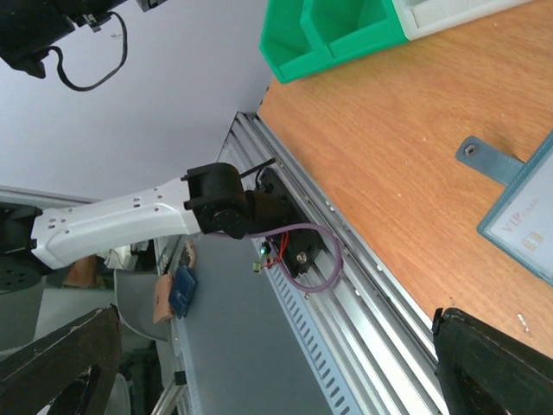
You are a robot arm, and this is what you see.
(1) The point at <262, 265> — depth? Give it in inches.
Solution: around 19.7 inches
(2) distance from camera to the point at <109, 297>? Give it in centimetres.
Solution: around 302.5 centimetres
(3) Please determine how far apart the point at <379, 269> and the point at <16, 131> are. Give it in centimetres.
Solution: around 65.3 centimetres
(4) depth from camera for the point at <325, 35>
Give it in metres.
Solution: around 0.420 metres
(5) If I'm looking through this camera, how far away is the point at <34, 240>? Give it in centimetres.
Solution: around 38.8 centimetres
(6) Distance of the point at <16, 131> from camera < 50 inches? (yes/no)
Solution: yes
